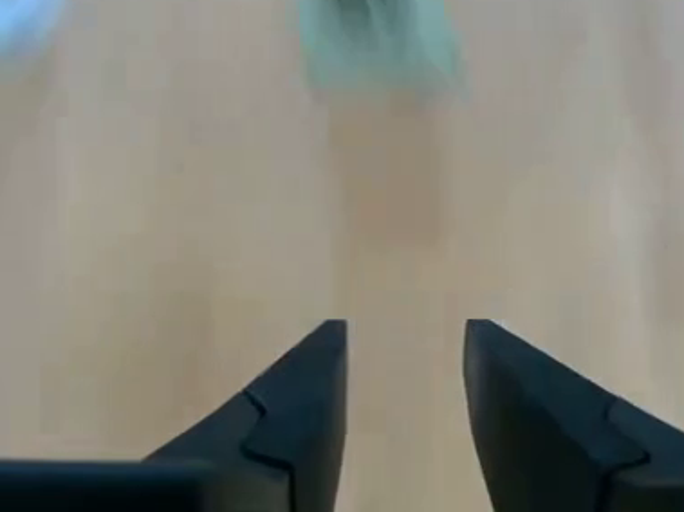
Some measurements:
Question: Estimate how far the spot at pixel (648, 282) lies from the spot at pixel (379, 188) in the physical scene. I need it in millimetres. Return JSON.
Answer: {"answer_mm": 130}

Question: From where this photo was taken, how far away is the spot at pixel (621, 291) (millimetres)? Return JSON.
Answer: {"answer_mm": 254}

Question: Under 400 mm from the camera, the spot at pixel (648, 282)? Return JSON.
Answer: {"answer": true}

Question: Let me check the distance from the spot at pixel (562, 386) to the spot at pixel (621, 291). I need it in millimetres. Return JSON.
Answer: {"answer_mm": 200}

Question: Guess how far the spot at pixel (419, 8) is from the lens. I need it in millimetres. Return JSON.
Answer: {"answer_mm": 242}

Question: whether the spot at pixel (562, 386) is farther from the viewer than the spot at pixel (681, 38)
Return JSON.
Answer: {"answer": false}

